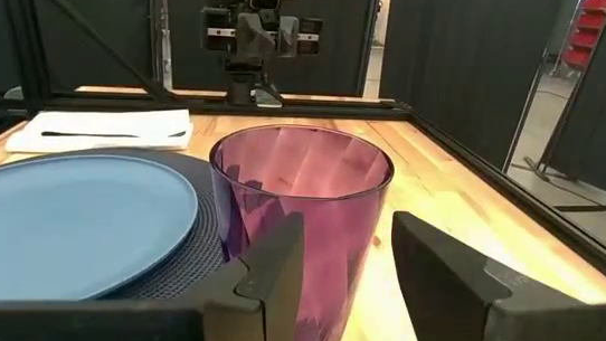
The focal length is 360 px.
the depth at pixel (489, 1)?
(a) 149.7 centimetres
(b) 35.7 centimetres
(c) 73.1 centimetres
(a) 149.7 centimetres
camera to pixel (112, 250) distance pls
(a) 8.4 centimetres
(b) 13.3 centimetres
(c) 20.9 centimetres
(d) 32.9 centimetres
(d) 32.9 centimetres
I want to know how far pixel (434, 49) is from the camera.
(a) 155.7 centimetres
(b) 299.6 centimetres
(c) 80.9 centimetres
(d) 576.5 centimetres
(a) 155.7 centimetres
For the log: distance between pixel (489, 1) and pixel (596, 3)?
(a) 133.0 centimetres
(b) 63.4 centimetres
(a) 133.0 centimetres
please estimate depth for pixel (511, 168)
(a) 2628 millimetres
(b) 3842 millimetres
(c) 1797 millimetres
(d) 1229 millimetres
(a) 2628 millimetres
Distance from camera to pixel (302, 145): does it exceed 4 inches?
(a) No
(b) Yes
(b) Yes
